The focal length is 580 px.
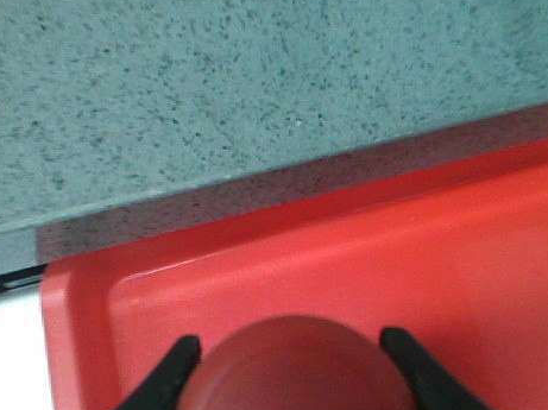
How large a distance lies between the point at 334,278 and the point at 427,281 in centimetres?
4.8

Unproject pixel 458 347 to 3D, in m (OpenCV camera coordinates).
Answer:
(0.092, 0.071, 0.289)

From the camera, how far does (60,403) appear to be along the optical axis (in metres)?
0.259

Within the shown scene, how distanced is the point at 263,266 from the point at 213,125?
0.320 ft

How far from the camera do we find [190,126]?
23.9cm

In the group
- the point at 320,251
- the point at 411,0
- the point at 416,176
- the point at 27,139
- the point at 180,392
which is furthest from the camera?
the point at 320,251

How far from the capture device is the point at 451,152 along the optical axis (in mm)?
265

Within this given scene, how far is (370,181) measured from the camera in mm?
272

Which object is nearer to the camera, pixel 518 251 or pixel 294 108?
pixel 294 108

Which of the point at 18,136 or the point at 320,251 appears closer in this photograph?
the point at 18,136

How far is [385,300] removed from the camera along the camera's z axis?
0.300 meters

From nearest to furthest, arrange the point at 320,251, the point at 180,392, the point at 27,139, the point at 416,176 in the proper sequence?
the point at 180,392, the point at 27,139, the point at 416,176, the point at 320,251

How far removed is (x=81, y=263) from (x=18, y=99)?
8.4 cm

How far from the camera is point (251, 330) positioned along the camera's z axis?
92mm

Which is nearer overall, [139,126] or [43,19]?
[139,126]

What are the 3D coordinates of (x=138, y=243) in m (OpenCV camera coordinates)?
(-0.067, 0.019, 0.290)

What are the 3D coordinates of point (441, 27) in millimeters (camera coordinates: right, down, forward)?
(73, -77, 255)

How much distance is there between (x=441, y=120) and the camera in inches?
9.29

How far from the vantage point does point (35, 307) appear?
0.307m

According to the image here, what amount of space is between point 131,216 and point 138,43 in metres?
0.076

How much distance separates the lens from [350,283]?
0.304 metres

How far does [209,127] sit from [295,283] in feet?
0.346
